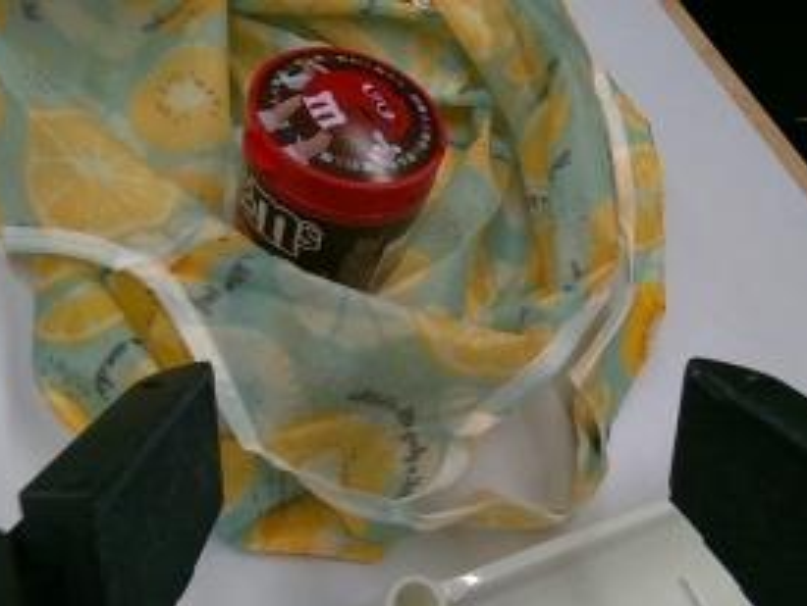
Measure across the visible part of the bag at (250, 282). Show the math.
Physical size ≈ 23.9 cm
Endpoints: (27, 282), (664, 282)
Size in pixels = 664 − 27 = 637 px
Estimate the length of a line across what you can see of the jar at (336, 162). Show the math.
Physical size ≈ 5.8 cm
Endpoints: (246, 123), (425, 200)
Size in pixels = √((425 − 246)² + (200 − 123)²) = 195 px
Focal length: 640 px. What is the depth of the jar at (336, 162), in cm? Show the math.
Distance = focal length × physical size ÷ size in pixels = 640 × 5.8 ÷ 195 = 19.0 cm
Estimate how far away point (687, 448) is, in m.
0.09
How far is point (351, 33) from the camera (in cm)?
29.7
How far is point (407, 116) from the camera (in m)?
0.21
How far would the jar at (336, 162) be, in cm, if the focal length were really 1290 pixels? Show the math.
Distance = focal length × physical size ÷ size in pixels = 1290 × 5.8 ÷ 195 = 38.4 cm
